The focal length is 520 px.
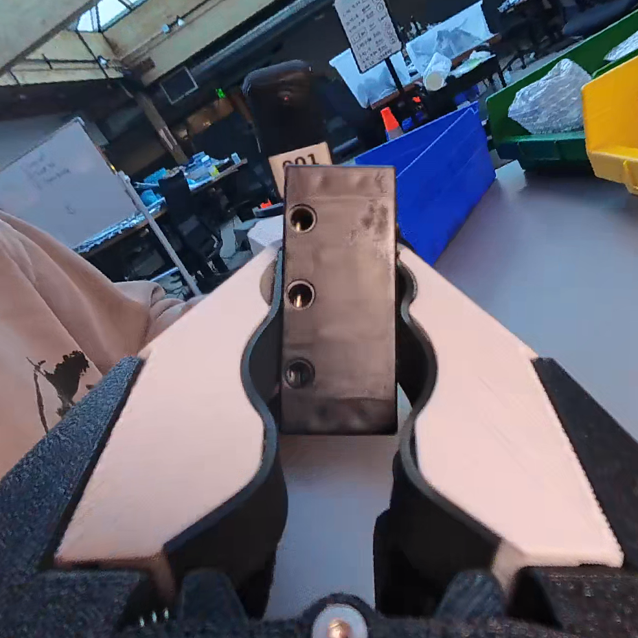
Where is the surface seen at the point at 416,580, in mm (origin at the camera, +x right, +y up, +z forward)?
(41, -106, 217)

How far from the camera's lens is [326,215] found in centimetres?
11.6

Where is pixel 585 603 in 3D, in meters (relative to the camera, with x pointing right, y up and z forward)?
(0.030, -0.031, 0.058)

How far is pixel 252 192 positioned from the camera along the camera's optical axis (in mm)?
4964

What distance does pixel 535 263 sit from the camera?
0.426m

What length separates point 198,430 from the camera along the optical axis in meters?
0.081

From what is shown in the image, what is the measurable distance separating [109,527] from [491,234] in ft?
1.709

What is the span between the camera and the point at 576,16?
3413 millimetres

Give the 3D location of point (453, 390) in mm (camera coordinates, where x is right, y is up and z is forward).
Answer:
(22, -11, 86)

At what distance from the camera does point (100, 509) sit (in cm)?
7.0

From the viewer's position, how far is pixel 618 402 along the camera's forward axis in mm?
254

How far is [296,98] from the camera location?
0.315 m

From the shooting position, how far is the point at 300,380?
11.2 cm
